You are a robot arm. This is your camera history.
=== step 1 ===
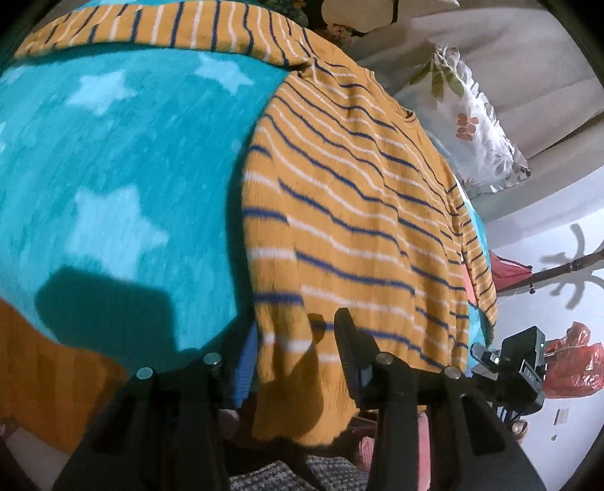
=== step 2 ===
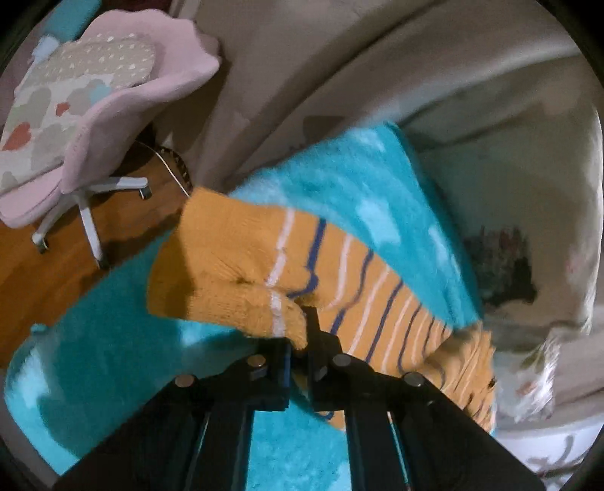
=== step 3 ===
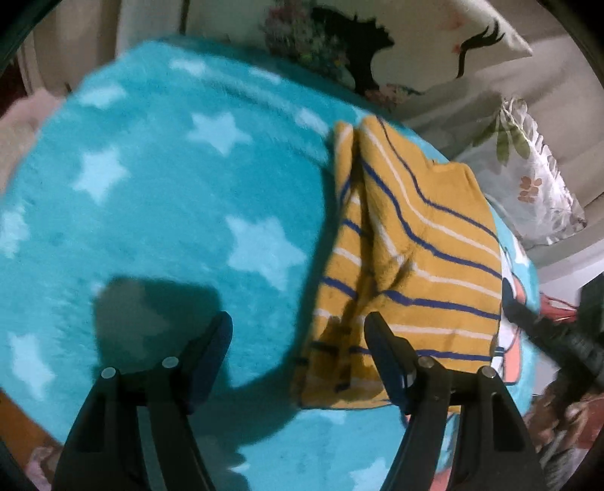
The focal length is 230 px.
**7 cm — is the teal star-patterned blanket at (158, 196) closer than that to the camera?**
no

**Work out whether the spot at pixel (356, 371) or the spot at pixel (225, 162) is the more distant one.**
spot at pixel (225, 162)

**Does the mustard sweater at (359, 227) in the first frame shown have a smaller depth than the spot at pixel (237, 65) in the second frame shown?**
yes

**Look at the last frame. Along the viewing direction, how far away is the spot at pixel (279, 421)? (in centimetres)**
12.5

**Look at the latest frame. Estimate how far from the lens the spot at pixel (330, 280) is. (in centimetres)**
14.2

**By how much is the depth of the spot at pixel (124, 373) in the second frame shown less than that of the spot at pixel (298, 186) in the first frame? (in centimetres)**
8.8

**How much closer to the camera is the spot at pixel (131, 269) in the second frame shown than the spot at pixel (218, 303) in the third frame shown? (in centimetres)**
5.4

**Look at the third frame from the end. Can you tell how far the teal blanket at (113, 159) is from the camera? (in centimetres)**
9.2

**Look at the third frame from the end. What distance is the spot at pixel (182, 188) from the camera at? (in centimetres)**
11.4

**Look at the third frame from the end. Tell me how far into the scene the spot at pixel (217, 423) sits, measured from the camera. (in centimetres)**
5.3

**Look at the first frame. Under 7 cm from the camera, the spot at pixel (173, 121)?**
no

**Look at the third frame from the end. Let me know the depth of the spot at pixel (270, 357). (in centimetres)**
10.3

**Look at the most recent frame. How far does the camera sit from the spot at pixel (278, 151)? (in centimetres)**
19.1

